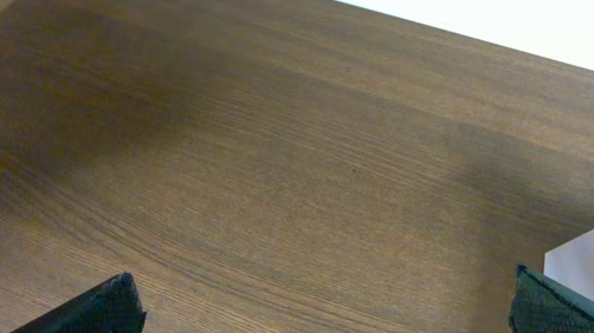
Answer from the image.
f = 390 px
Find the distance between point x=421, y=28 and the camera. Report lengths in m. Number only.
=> 0.516
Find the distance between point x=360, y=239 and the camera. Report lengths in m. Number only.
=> 0.378
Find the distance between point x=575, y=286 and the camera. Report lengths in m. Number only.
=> 0.294
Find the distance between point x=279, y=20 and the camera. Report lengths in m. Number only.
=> 0.531
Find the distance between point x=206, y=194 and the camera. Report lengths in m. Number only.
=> 0.409
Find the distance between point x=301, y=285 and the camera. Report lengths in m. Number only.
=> 0.360
